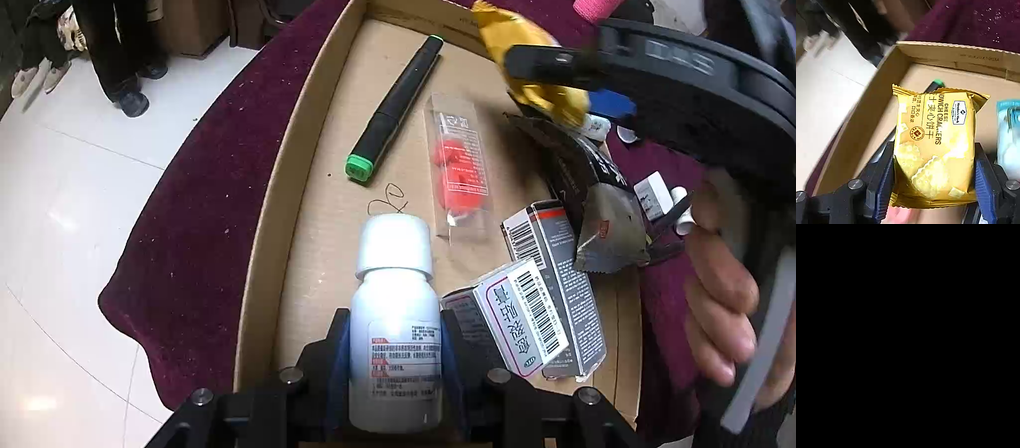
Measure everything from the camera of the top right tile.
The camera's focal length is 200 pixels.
| point (x=980, y=216) depth value | 10.3 cm |
| the yellow cracker packet at (x=935, y=141) depth value | 10.2 cm |
| point (x=798, y=85) depth value | 225.3 cm |
| point (x=833, y=58) depth value | 205.5 cm |
| point (x=973, y=2) depth value | 26.8 cm |
| point (x=845, y=102) depth value | 160.3 cm |
